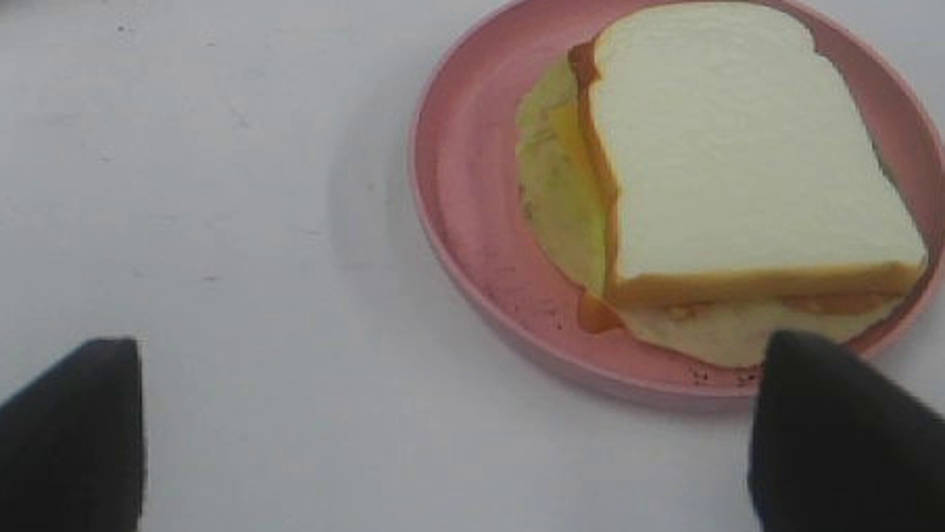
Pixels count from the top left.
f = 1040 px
The TCP must translate sideways to align with the sandwich at <739, 167>, by 0.110m right.
The lateral move that lines the hand up with the round pink plate at <462, 203> is 0.012m right.
